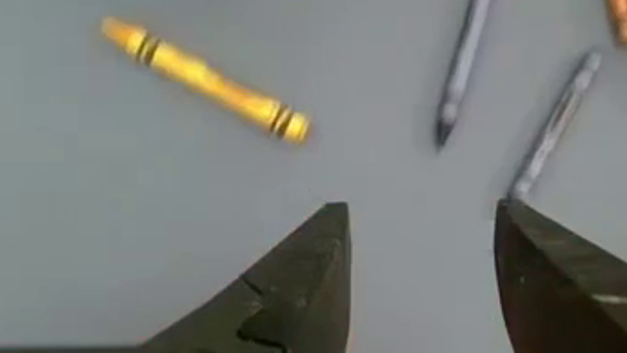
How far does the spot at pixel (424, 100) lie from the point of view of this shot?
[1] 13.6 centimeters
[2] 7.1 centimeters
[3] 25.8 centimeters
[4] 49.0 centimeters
3
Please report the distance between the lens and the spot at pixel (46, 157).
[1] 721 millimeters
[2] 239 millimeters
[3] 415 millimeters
2
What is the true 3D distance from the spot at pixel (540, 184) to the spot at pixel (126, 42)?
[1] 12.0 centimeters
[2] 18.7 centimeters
2
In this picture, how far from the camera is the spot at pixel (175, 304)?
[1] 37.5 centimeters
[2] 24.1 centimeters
2
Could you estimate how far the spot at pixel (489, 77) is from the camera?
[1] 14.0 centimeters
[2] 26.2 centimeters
2
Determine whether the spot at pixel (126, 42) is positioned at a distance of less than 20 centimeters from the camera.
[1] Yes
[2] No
2
